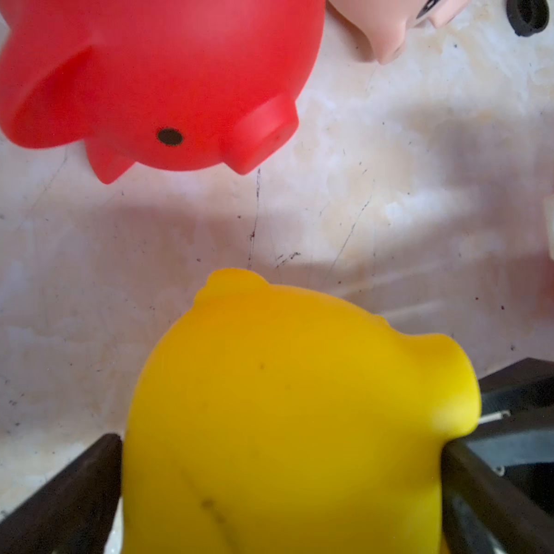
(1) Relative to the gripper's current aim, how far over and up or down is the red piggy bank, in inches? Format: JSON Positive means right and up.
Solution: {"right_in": -1.0, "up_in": 3.7}
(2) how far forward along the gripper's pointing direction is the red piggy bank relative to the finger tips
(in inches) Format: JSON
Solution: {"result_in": 1.2}
